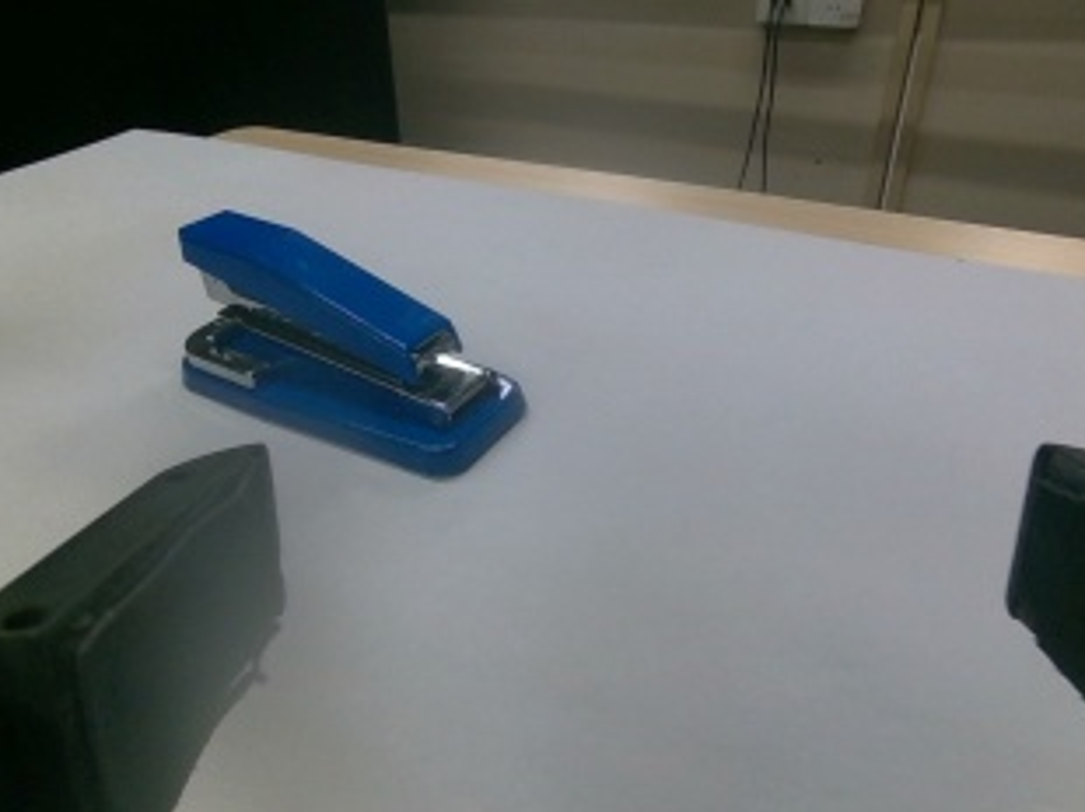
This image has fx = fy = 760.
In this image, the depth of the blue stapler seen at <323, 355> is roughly 26.1 cm.
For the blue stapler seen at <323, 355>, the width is 5.6 cm.
